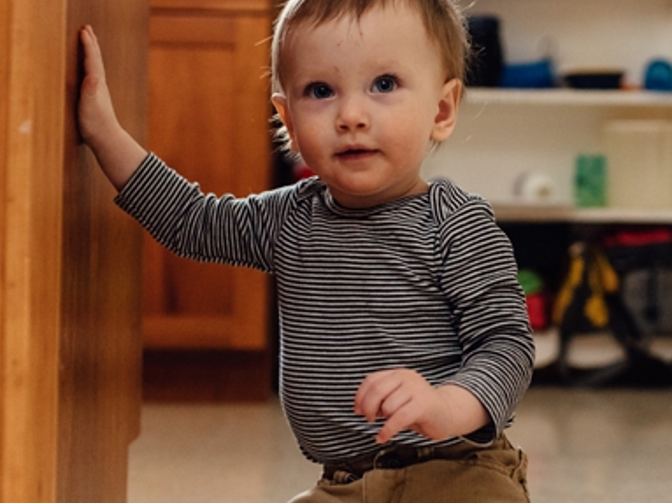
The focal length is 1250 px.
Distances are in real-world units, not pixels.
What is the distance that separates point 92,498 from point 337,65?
0.46 metres

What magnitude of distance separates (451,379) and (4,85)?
0.37 meters

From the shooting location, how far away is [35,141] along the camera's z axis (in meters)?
0.74

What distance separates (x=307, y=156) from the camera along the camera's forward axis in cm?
100

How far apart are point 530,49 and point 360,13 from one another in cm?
239

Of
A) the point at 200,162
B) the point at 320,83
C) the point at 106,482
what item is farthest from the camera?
the point at 200,162

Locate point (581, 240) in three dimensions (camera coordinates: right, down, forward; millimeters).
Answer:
(601, -25, 3030)

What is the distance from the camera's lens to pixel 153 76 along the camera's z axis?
2435 mm

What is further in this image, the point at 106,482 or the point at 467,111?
the point at 467,111

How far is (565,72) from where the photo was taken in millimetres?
3064

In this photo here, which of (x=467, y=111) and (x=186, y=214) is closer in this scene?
(x=186, y=214)

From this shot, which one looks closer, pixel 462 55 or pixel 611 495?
pixel 462 55

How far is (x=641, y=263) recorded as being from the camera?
2.89 m

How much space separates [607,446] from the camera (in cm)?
203

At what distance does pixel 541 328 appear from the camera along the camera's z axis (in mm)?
2950

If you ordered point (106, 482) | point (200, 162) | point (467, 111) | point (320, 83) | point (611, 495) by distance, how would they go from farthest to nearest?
point (467, 111), point (200, 162), point (611, 495), point (106, 482), point (320, 83)

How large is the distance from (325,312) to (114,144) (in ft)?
0.69

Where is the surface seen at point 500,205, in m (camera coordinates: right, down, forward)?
(0.39, -0.11, 2.97)

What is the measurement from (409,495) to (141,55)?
0.52m

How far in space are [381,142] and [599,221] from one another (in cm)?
217

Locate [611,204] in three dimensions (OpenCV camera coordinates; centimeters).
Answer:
(70, -12, 314)

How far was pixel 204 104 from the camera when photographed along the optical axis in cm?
244

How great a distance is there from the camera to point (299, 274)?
104 cm
